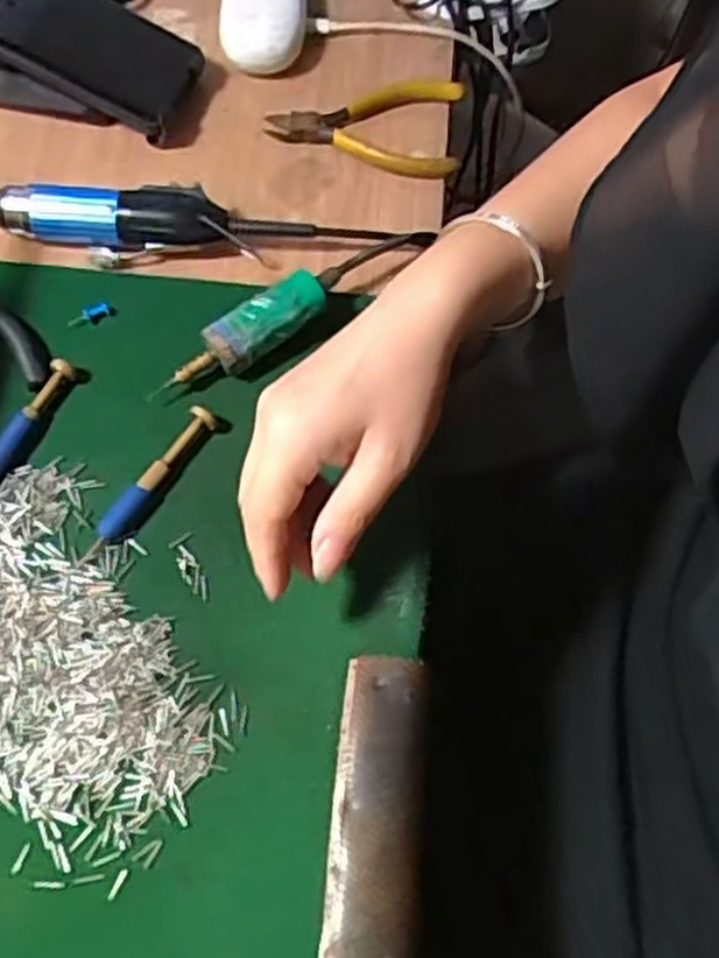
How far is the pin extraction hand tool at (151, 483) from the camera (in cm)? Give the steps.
Edge pixels: (210, 411), (88, 561)
True size across the line of sight ≈ 9.4 cm
Apparent size = √((210 − 88)² + (561 − 411)²) = 193 px
Focal length ≈ 870 px
Distance from the camera = focal length × true size / apparent size = 870 × 9.4 / 193 = 42.4 cm
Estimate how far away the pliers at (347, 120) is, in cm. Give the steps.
Edge pixels: (265, 131), (464, 88)
True size across the line of sight ≈ 13.3 cm
Apparent size = √((464 − 265)² + (131 − 88)²) = 204 px
Distance from the camera = focal length × true size / apparent size = 870 × 13.3 / 204 = 56.7 cm
